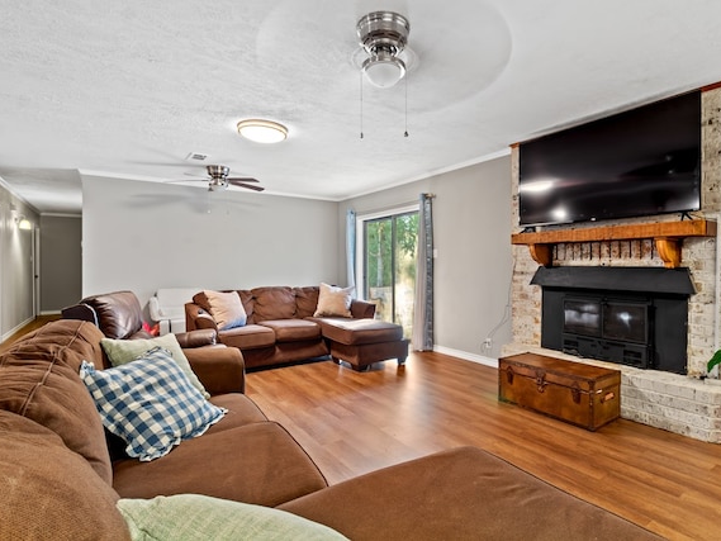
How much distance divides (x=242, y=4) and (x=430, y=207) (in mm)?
3698

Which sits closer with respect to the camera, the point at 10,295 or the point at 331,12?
the point at 331,12

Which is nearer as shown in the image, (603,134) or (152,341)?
(152,341)

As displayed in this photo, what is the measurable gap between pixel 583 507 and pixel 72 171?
6307 millimetres

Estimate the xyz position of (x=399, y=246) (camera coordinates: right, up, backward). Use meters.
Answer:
(0.62, 0.38, -6.15)

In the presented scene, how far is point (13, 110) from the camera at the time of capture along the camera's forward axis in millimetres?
3238

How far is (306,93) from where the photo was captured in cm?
288

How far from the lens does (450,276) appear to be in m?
5.03

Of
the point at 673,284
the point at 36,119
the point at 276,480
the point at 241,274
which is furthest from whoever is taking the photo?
the point at 241,274

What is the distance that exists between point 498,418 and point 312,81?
280cm

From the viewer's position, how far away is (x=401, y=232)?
20.1 feet

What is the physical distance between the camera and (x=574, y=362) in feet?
10.5

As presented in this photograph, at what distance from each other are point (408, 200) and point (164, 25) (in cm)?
402

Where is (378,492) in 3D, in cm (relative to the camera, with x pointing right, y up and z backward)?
(5, -67, -120)

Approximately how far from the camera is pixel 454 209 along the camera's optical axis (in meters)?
4.95

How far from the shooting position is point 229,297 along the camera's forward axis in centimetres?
487

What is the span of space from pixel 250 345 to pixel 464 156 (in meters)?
3.21

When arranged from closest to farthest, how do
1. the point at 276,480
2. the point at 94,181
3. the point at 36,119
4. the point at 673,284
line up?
the point at 276,480
the point at 673,284
the point at 36,119
the point at 94,181

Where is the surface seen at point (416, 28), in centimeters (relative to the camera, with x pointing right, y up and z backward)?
(30, 128, -208)

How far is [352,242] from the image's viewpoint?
6723 millimetres

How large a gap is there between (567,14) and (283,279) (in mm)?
5474

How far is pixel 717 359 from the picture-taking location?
97.9 inches
